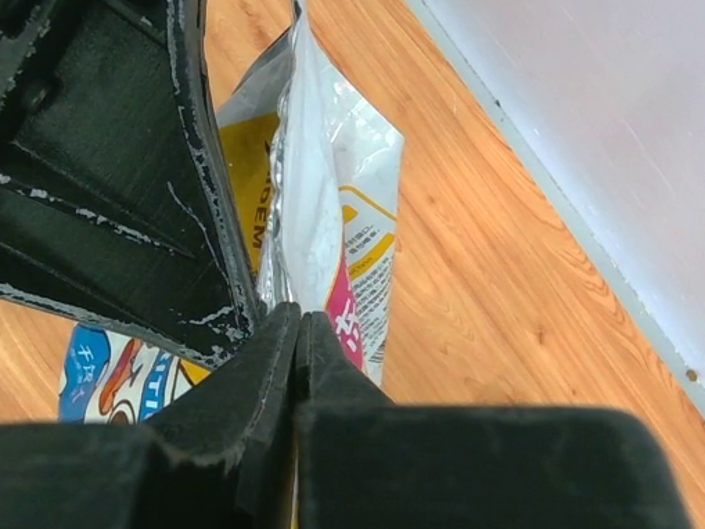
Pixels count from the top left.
Determine the distance from the spot at (513,94) to the spot at (684,338). (Unit: millimetres)
Answer:
279mm
What's the depth of the spot at (330,263) in this frame (millimetres)?
Answer:
177mm
Which lies at the greater depth: the spot at (356,233) or the spot at (320,162)?
Answer:
The spot at (356,233)
What's the camera's distance to the spot at (61,166) (millimetres)?
Answer:
115mm
How far from the camera would you say the spot at (684,338) is (millimetres)?
Answer:
571mm
What distance separates the spot at (513,94) from the camera (millimetres)?
Answer:
543mm
